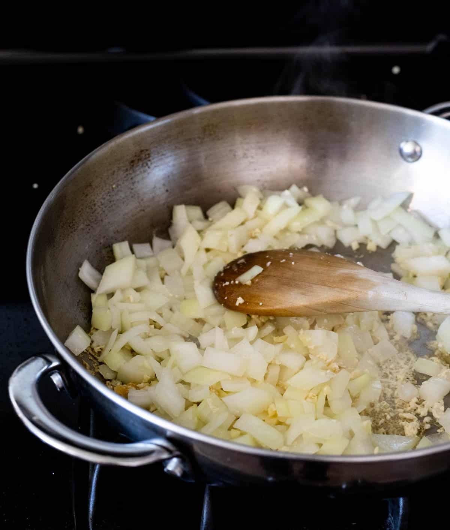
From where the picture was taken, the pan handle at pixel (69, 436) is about 0.39 m away.
